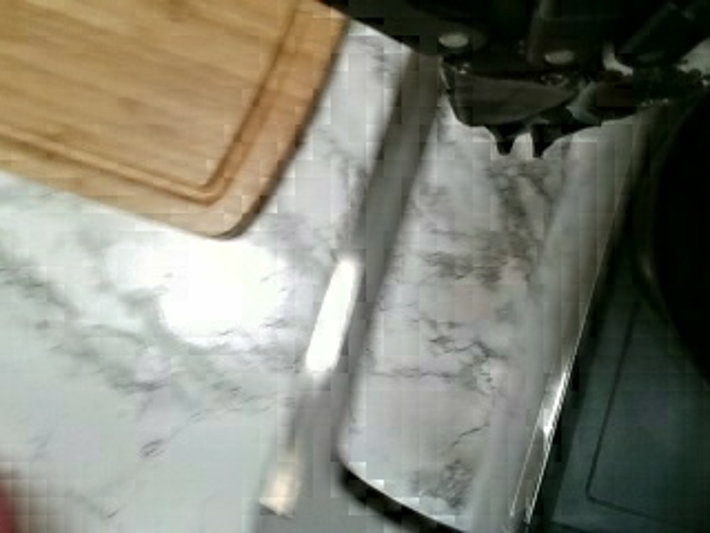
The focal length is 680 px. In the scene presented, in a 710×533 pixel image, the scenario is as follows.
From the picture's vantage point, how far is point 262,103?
1.150 feet

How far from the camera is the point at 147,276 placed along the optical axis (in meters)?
0.36

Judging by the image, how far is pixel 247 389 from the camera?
1.195ft

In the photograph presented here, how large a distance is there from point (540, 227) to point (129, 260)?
8.62 inches

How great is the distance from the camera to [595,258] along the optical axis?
33.1 centimetres

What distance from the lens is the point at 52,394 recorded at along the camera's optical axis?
363mm

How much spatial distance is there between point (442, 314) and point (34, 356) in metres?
0.21

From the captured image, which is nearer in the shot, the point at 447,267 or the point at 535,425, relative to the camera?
the point at 535,425

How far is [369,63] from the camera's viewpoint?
1.219 feet

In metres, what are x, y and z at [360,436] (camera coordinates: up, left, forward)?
(-0.090, -0.003, 0.364)

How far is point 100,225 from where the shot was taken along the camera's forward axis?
1.198 feet

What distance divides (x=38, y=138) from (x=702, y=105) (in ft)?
1.01

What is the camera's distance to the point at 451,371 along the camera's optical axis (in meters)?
0.37

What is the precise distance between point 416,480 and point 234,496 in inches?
3.74

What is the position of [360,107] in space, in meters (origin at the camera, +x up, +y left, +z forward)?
(0.086, -0.003, 0.370)
